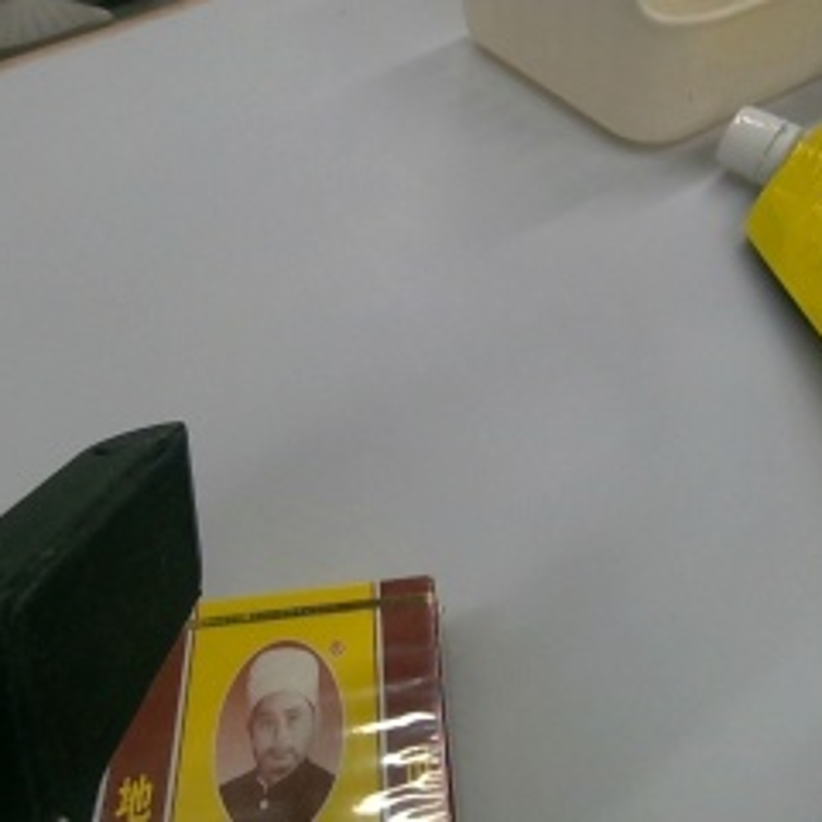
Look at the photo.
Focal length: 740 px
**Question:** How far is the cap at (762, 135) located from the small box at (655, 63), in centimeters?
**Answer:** 4.1cm

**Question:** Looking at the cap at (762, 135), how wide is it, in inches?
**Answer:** 0.8in

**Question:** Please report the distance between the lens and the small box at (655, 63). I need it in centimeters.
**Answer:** 23.4cm

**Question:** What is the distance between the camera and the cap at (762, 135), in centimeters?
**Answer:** 23.4cm

